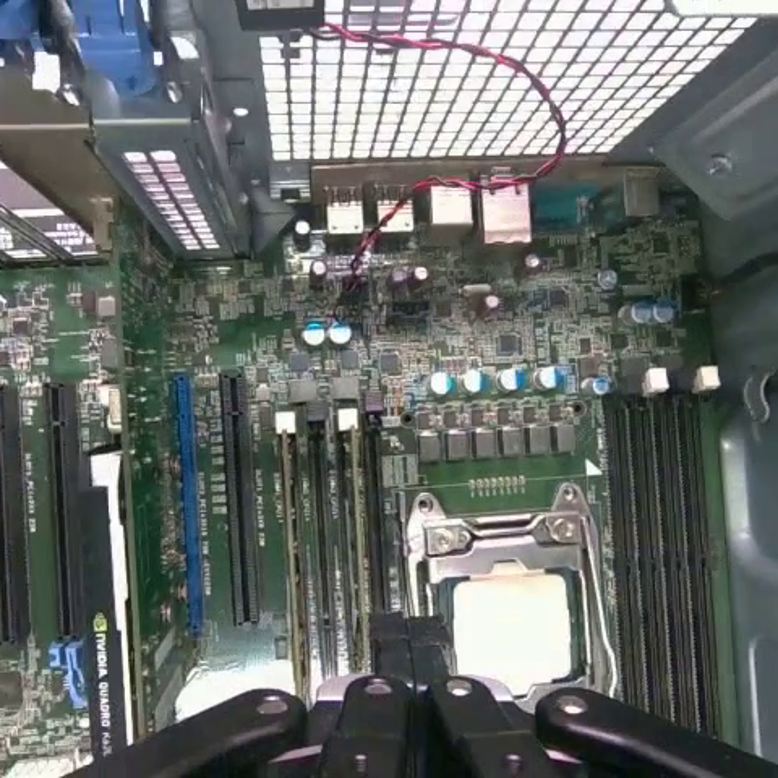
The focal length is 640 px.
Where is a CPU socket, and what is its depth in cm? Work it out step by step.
Pixel: (506, 592)
Endpoints: (412, 610), (598, 584)
Size in pixels = sqrt((598 - 412)^2 + (610 - 584)^2) = 188 px
True size ≈ 7.2 cm
Depth = focal length * true size / size in pixels = 640 * 7.2 / 188 = 24.5 cm
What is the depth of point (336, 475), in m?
0.236
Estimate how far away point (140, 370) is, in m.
0.177
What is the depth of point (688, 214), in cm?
25.5
